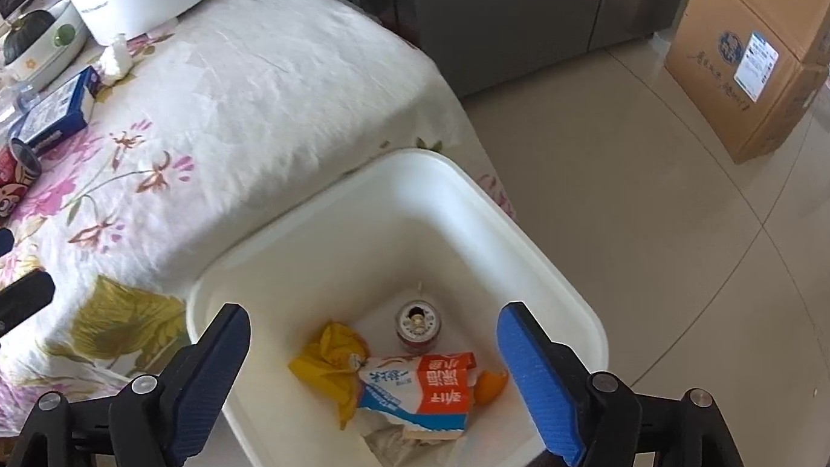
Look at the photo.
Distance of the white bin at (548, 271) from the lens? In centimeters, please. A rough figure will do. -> 22
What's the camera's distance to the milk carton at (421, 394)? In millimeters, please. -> 356
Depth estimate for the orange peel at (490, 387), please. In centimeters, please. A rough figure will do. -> 35
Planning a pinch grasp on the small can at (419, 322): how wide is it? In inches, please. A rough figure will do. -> 2
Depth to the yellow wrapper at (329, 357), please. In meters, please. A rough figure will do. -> 0.39
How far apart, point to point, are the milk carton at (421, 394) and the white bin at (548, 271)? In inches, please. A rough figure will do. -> 9
